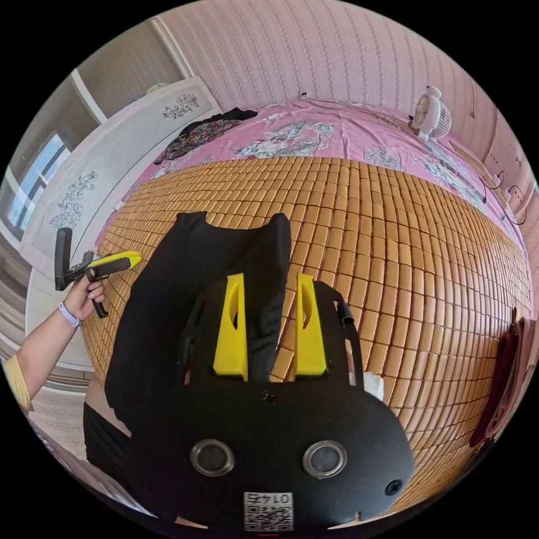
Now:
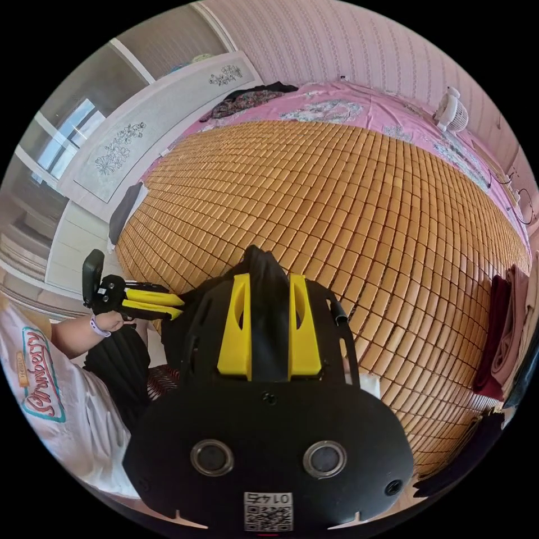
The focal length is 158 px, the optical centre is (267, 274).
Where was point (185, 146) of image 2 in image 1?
[136, 201]
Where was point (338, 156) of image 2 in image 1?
[316, 219]
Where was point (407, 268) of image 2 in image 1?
[412, 396]
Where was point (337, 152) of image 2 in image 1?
[314, 211]
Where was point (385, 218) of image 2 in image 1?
[391, 330]
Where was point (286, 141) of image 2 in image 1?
[241, 196]
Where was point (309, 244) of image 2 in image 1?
hidden
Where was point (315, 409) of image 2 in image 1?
on the gripper
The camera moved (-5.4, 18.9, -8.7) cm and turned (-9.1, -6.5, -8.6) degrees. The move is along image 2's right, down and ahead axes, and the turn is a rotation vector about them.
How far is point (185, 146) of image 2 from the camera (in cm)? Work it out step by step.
Match in image 1: (136, 201)
Lens distortion: too large to triangulate
Depth ≈ 68.4 cm
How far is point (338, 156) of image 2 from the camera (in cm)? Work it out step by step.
Match in image 1: (316, 219)
Lens distortion: too large to triangulate
Depth ≈ 32.9 cm
